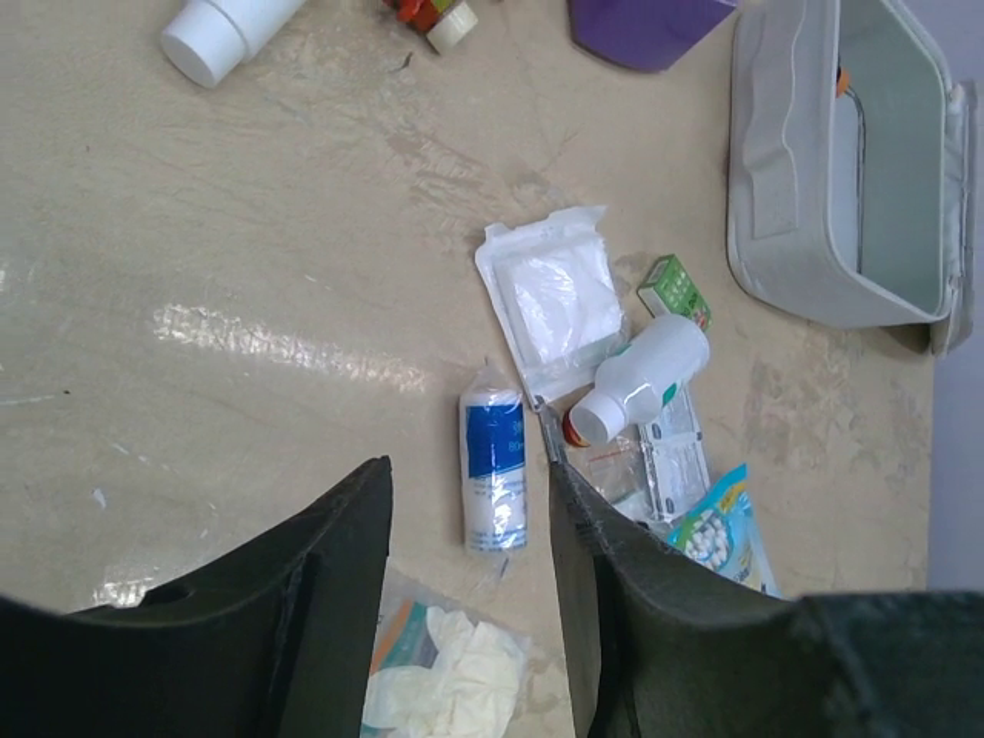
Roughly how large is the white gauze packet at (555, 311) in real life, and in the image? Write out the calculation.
True size ≈ 10.2 cm
Edges: (537, 223), (573, 390)
Size in the image = √((573 - 537)² + (390 - 223)²) = 171 px
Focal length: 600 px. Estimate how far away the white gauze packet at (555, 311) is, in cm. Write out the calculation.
Depth = focal length · true size / size in the image = 600 · 10.2 / 171 = 35.8 cm
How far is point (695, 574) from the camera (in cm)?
8.0
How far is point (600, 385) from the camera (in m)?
0.356
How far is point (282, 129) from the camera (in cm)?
27.3
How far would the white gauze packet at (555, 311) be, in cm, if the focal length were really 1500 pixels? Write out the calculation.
Depth = focal length · true size / size in the image = 1500 · 10.2 / 171 = 89.5 cm
